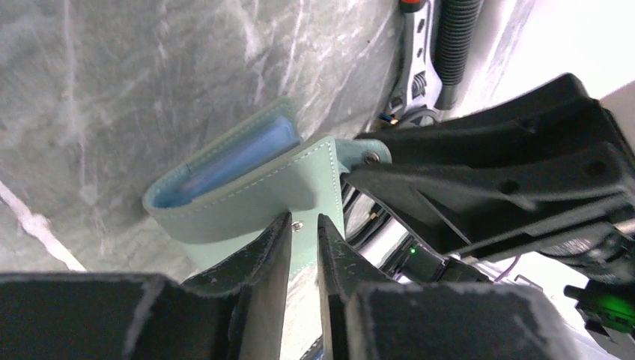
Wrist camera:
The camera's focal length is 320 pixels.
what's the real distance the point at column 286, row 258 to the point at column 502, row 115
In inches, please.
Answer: roughly 5.5in
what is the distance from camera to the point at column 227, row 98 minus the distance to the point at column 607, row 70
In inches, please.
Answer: roughly -14.0in
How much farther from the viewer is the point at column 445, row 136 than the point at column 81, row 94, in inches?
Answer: roughly 3.6in
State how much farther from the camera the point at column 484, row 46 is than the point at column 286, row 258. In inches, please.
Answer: roughly 6.0in
